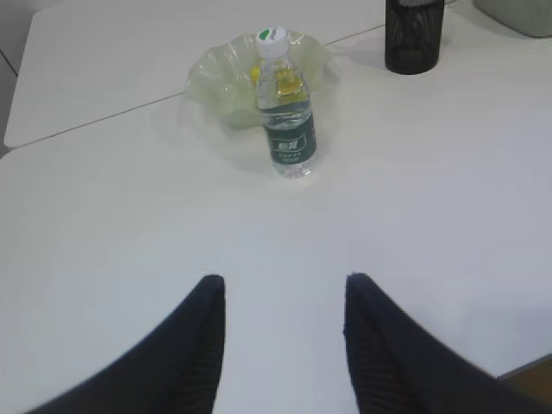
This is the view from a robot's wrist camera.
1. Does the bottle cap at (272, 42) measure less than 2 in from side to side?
yes
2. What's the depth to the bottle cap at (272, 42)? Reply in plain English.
The estimated depth of the bottle cap at (272, 42) from the camera is 41.4 cm.
